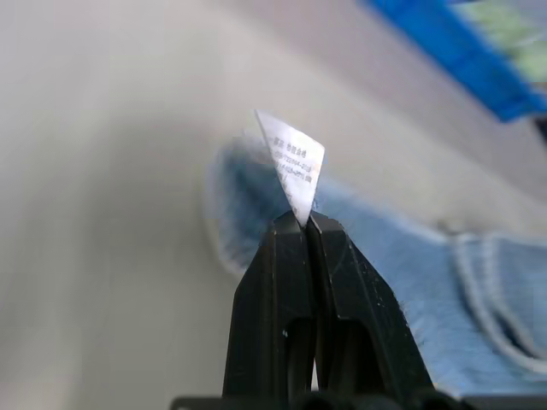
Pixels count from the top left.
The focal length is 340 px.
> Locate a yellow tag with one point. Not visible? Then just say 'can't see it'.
can't see it
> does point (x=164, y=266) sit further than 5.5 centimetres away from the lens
Yes.
